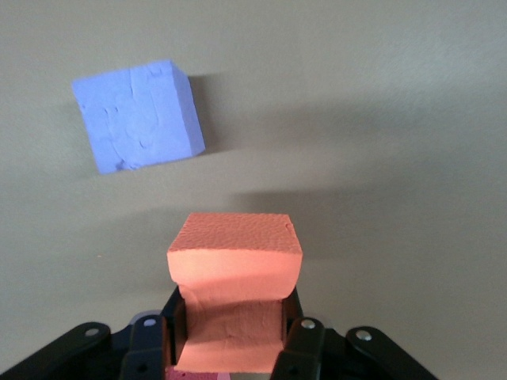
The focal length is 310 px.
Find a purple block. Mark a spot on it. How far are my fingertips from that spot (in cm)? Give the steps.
Where the fingertips would meet: at (236, 309), depth ≈ 16.4 cm
Purple block: at (138, 110), depth ≈ 18.7 cm
Ahead = object depth - fingertip depth = 18.7 - 16.4 = 2.3 cm
Right of the fingertips ≈ -6.2 cm
Down from the fingertips ≈ -11.3 cm
Distance = √(ahead² + right² + down²) = √(2.3² + (-6.2)² + (-11.3)²) = 13.1 cm
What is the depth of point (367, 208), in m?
0.265
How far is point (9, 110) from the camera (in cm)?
24.0
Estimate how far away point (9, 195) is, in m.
0.255
